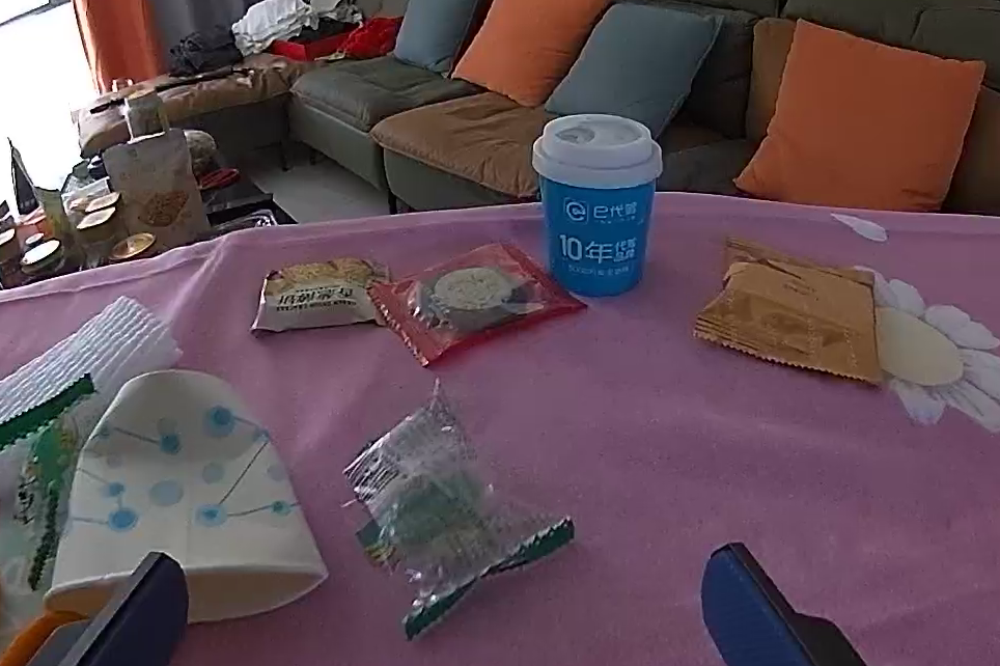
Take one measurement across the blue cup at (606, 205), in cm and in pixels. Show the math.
Real span ≈ 5.2 cm
Opposite edges: (540, 205), (653, 205)
Apparent span = 653 − 540 = 113 px
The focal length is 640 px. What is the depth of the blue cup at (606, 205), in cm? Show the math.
Distance from the camera = focal length × real span ÷ apparent span = 640 × 5.2 ÷ 113 = 29.5 cm
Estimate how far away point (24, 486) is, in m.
0.19
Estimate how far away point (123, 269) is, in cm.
37.4
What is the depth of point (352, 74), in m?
1.98
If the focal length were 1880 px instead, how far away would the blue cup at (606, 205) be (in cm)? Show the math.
Distance from the camera = focal length × real span ÷ apparent span = 1880 × 5.2 ÷ 113 = 86.5 cm
